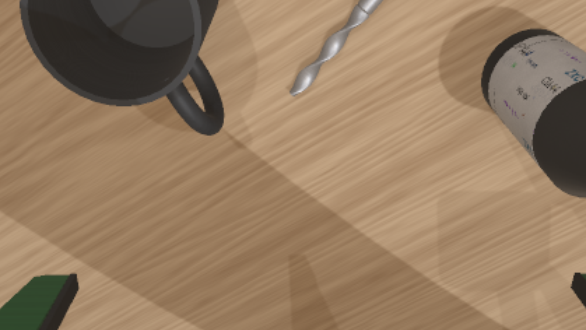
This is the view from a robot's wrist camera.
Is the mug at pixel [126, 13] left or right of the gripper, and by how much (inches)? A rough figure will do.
left by 4 in

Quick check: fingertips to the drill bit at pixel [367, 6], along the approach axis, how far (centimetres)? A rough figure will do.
approx. 22 cm

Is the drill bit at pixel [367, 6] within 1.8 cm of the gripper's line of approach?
no

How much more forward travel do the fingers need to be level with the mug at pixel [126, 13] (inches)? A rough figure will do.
approx. 9 in

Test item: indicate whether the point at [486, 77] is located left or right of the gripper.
right

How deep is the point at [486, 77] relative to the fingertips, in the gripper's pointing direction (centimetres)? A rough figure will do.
approx. 23 cm

